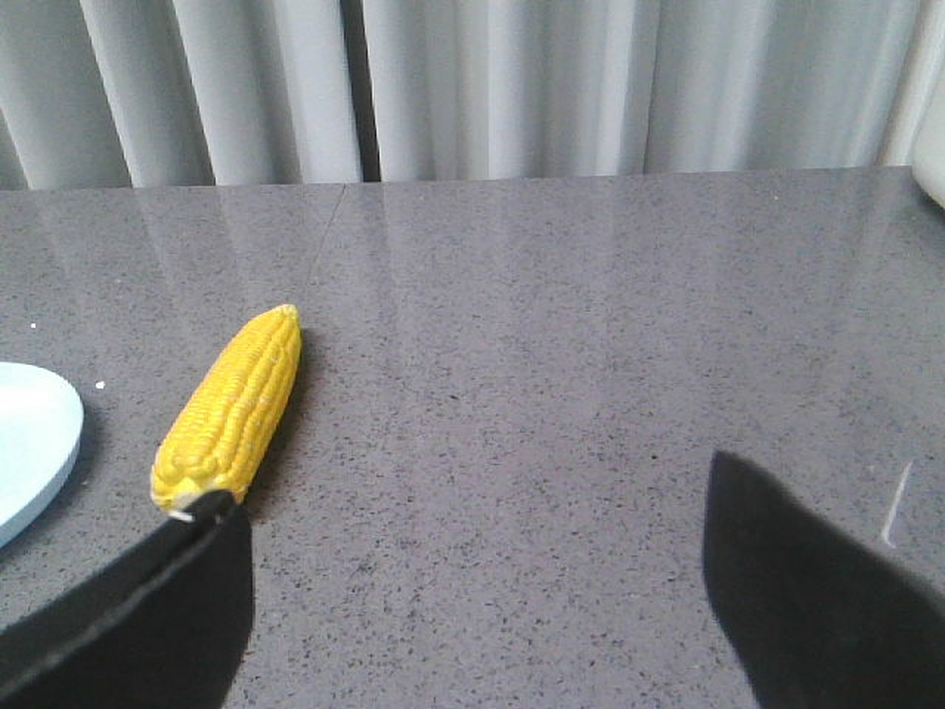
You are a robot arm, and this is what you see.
(1) Would you say the corn near x=217, y=439 is left or right of the gripper?
Solution: left
(2) In which lateral direction, left or right, does the plate near x=40, y=406 sit relative to the gripper?
Solution: left
(3) how much further does the gripper need to advance to be level with the plate near x=40, y=406
[centimeters]
Solution: roughly 30.2 centimetres
(4) Approach-axis distance from fingertips to the corn near x=217, y=439, please. [centimeters]
Solution: roughly 22.1 centimetres
